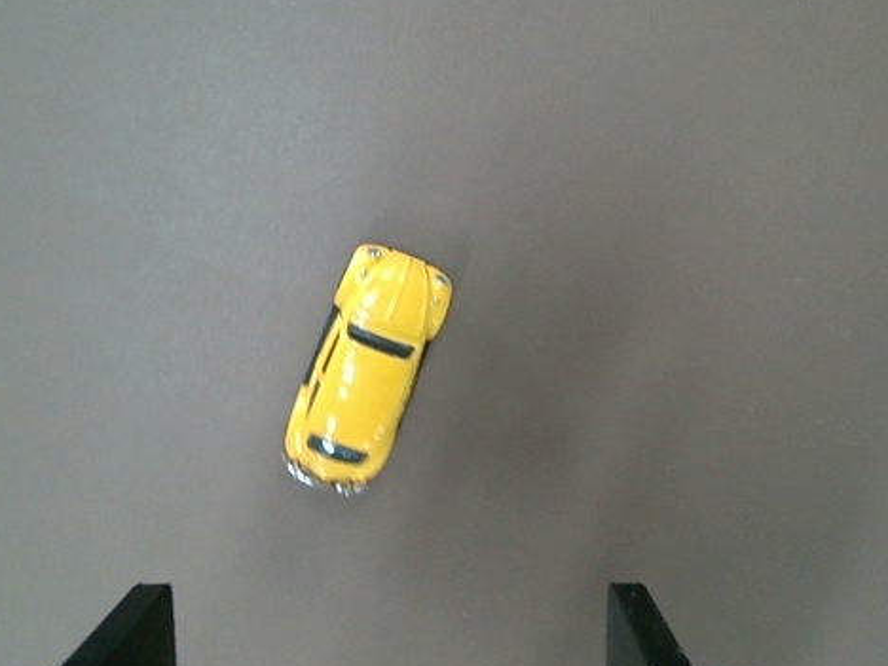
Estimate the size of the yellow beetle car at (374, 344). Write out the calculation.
Real span ≈ 11.0 cm
Opposite edges: (317, 484), (411, 256)
Span in the image = √((411 - 317)² + (484 - 256)²) = 247 px
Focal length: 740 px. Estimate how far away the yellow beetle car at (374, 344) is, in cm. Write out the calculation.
Depth = focal length · real span / span in the image = 740 · 11.0 / 247 = 33.0 cm
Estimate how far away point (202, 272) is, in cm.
32.4
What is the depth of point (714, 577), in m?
0.369
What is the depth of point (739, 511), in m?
0.367
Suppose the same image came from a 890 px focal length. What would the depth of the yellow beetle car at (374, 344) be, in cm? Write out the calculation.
Depth = focal length · real span / span in the image = 890 · 11.0 / 247 = 39.6 cm
